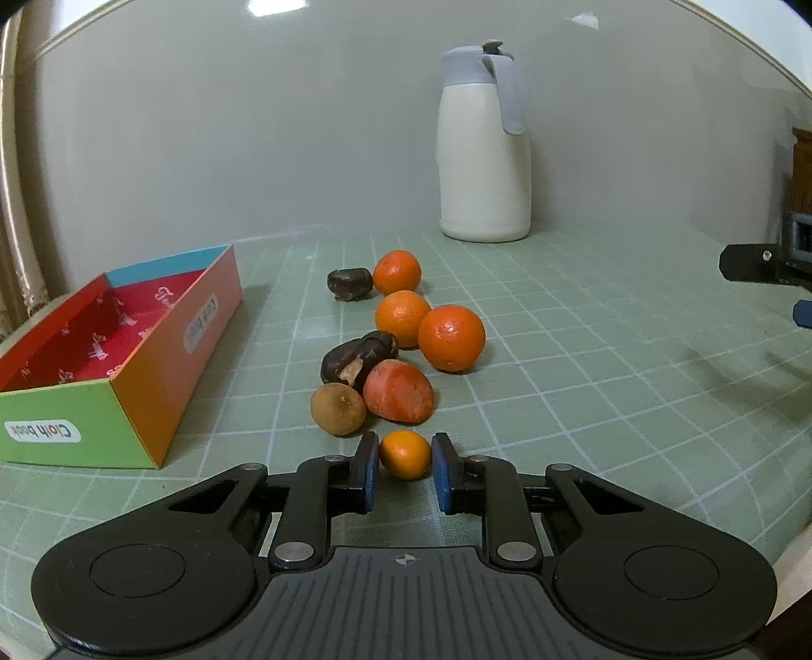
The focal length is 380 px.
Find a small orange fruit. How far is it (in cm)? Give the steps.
Location: (449, 333)
Endpoints: (418, 338), (485, 338)
Span in pixels = 485 - 418 = 67 px
Actual span ≈ 3.8 cm
Distance = focal length · actual span / span in pixels = 380 · 3.8 / 67 = 21.6 cm
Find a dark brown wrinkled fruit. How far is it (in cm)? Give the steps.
Location: (348, 283)
Endpoints: (327, 286), (372, 282)
Span in pixels = √((372 - 327)² + (286 - 282)²) = 45 px
Actual span ≈ 3.9 cm
Distance = focal length · actual span / span in pixels = 380 · 3.9 / 45 = 32.9 cm
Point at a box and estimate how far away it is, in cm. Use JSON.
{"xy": [97, 386], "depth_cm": 12.9}
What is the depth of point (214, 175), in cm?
48.8
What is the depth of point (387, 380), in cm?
17.8
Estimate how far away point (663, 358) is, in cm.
21.9
